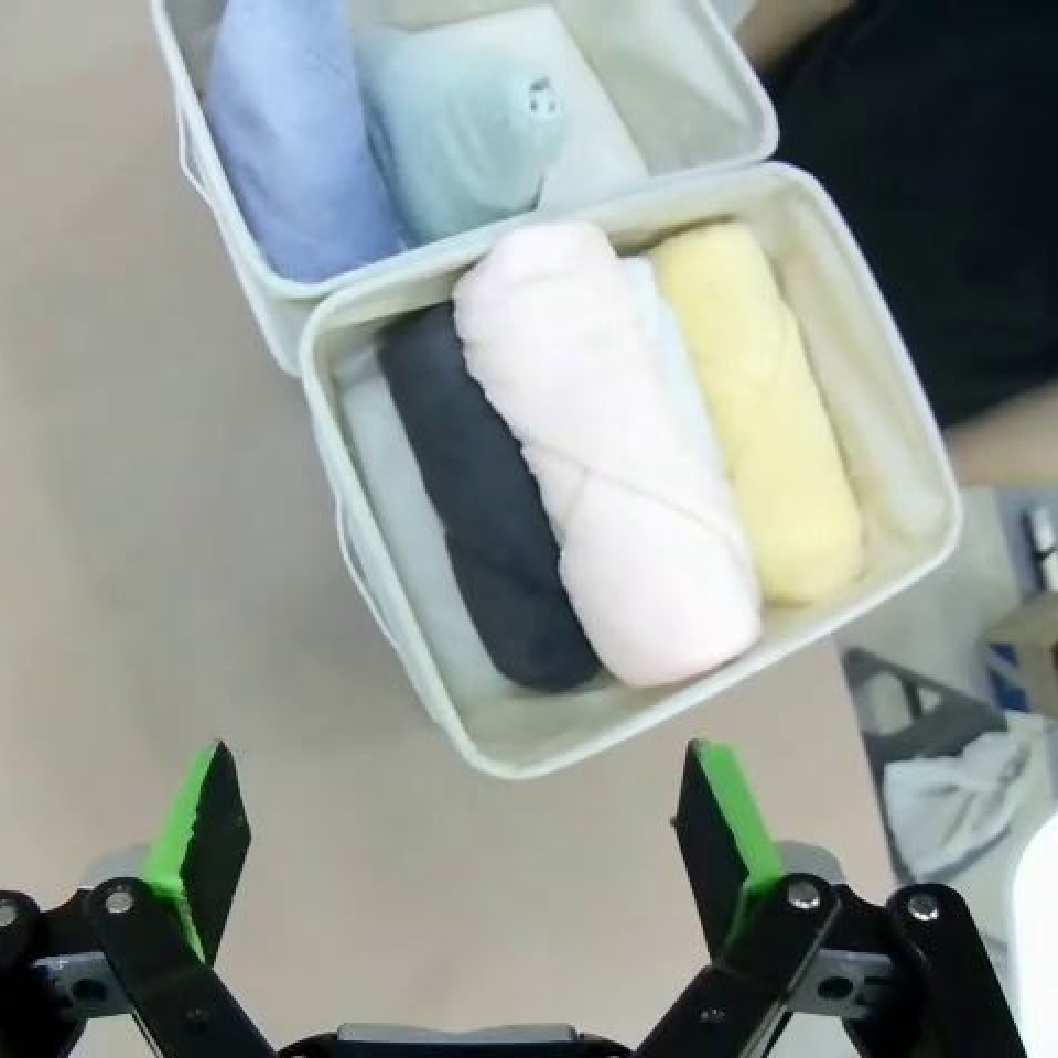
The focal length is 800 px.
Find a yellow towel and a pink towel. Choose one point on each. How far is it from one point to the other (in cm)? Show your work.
Yellow towel: pixel (799, 508), depth: about 41.4 cm
Pink towel: pixel (655, 563), depth: about 33.8 cm
Offset across the image: about 10.8 cm
Depth offset = 41.4 - 33.8 = 7.6 cm
Total distance = sqrt(offset across the image^2 + depth offset^2) = sqrt(10.8^2 + 7.6^2) = 13.2 cm
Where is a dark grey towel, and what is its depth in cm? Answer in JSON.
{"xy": [483, 494], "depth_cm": 39.2}
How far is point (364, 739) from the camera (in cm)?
45.7
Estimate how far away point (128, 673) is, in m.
0.442
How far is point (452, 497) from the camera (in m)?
0.402
